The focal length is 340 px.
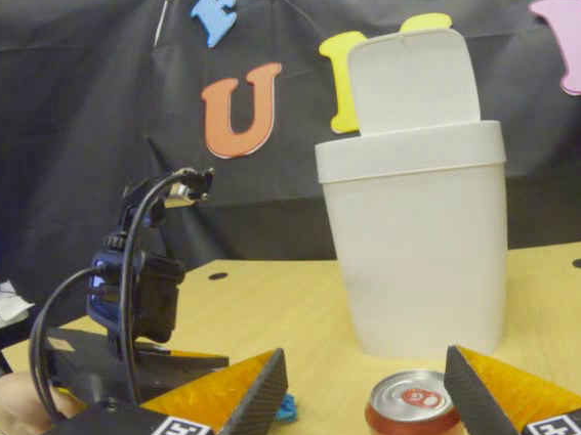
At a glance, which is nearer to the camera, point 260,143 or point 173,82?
point 260,143

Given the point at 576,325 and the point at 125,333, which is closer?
the point at 125,333

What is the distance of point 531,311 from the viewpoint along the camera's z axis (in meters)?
0.349

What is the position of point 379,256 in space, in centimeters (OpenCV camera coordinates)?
(8.9, 4.5, 32.2)

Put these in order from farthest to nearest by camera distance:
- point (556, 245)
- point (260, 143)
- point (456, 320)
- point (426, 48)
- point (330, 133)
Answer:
point (260, 143) > point (330, 133) > point (556, 245) > point (426, 48) > point (456, 320)

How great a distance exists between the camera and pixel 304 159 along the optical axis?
832mm

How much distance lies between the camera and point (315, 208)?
839mm

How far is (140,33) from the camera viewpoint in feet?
3.275

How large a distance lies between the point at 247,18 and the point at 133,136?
580 mm

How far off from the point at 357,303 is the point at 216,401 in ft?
0.894

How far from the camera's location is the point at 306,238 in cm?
87.3

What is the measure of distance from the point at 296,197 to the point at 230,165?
25.0cm

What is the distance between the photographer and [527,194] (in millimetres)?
547

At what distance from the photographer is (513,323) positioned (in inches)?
13.33

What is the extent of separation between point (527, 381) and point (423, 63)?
0.473 m

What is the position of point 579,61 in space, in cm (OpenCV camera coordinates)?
(56.4, -37.5, 39.8)

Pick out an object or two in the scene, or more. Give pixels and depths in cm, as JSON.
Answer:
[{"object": "pop can", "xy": [413, 429], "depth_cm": 14.6}, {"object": "bin", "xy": [415, 241], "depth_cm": 29.9}]

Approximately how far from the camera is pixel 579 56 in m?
0.394
